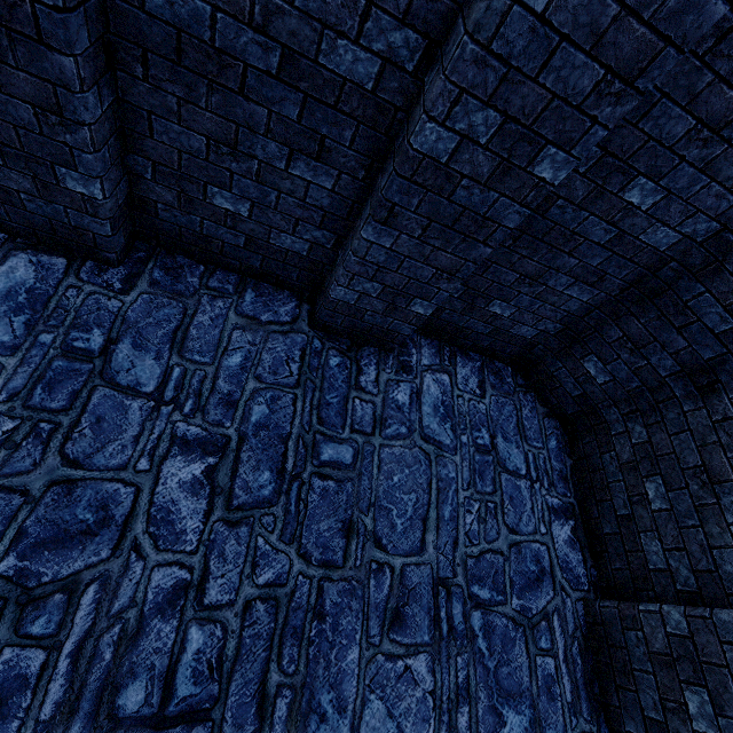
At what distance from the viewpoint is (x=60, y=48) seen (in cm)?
188

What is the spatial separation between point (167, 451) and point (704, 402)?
474 cm

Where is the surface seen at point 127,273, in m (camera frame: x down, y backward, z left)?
(-0.84, -3.29, 2.14)

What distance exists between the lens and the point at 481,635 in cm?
314

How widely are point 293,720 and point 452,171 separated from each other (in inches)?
145

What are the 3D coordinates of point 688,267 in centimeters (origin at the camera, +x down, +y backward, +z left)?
(-87, -320, -282)

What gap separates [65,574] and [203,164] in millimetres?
2926

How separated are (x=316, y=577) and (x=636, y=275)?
384 centimetres

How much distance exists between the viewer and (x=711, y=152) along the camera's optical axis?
2.45 m

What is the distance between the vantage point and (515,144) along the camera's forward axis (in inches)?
83.7

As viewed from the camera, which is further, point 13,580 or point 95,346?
point 95,346

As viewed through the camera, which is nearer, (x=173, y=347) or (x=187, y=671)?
(x=187, y=671)

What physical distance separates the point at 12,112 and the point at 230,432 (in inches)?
95.8

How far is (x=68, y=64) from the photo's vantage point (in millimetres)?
1943

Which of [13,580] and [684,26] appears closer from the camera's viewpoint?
[684,26]

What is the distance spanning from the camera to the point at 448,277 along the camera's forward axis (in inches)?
121

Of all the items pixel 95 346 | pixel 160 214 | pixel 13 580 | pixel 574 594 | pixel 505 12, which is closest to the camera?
pixel 505 12

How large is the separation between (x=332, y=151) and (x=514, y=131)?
123 cm

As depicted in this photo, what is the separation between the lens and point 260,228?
3244 mm

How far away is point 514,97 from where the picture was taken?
1928 millimetres

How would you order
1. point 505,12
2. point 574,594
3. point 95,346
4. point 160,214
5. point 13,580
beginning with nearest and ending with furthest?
point 505,12 → point 13,580 → point 95,346 → point 160,214 → point 574,594

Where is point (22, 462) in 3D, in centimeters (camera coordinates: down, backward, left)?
(63, -242, 227)

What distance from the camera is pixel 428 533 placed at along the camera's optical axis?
132 inches
